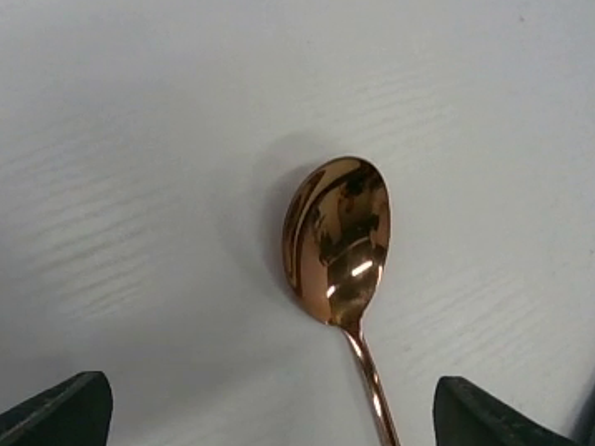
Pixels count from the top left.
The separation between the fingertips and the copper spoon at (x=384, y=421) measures 8cm.
